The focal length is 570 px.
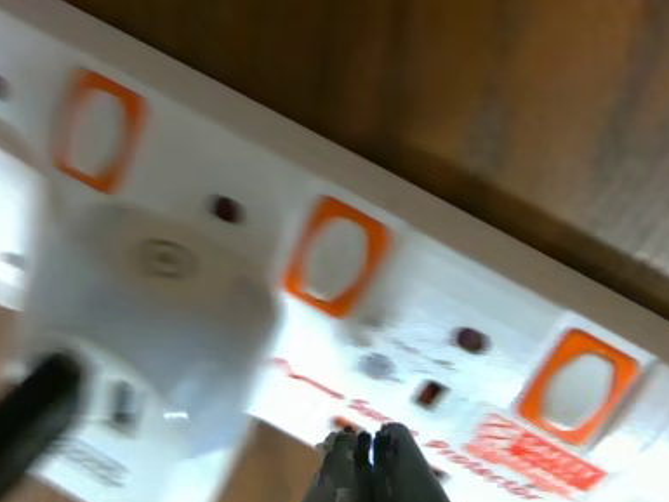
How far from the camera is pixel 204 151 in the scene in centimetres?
11.4

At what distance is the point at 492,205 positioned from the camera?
0.121 m

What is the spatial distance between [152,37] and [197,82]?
0.70 inches

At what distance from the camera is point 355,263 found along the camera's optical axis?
113 millimetres

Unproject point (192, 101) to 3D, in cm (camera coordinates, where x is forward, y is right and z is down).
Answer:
(11.5, -2.8, -3.0)

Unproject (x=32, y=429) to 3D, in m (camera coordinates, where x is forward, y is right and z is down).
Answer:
(0.087, -0.046, 0.027)

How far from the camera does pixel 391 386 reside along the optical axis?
121mm

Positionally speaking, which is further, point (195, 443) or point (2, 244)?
point (2, 244)

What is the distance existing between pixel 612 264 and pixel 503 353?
32 millimetres

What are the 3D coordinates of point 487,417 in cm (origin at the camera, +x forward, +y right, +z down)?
(11.7, 3.2, 3.5)

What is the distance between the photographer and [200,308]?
0.095m

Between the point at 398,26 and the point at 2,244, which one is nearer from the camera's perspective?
the point at 398,26

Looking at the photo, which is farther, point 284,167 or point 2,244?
point 2,244

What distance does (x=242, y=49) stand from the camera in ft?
0.403

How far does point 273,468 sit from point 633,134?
15.1 cm

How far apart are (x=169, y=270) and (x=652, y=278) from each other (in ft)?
0.320

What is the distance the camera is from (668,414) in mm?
106

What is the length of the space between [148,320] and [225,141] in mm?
40

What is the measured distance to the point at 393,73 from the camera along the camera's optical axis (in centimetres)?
11.4

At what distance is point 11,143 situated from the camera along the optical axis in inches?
4.69
